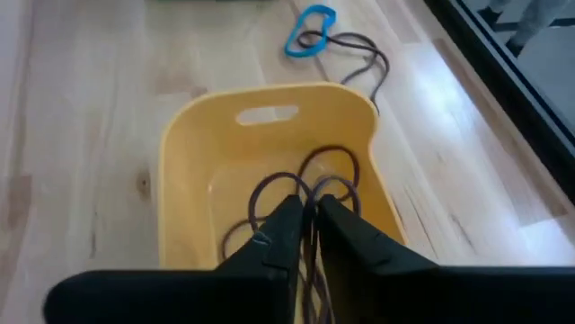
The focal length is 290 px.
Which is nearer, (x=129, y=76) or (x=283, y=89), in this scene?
(x=283, y=89)

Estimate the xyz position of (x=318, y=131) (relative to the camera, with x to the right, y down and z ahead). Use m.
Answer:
(0.019, -0.016, 0.171)

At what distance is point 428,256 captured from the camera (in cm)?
17.3

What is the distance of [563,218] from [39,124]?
350 millimetres

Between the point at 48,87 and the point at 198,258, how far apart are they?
16.4 centimetres

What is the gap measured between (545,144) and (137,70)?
305 mm

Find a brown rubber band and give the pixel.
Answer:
(311,194)

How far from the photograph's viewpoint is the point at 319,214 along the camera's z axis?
0.320 ft

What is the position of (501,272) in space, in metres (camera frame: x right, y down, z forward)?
(0.027, 0.014, 0.036)

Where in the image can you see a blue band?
[309, 25]

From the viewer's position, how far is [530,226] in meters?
0.189

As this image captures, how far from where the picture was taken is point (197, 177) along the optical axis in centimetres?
15.6

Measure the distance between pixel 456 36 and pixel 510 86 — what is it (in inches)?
2.75

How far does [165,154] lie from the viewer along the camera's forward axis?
0.397ft

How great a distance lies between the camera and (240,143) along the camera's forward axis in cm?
16.6

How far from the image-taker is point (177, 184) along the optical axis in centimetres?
12.9

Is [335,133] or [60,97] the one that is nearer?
[335,133]

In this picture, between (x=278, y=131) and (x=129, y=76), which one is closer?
(x=278, y=131)

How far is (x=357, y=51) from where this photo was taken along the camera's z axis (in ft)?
0.816
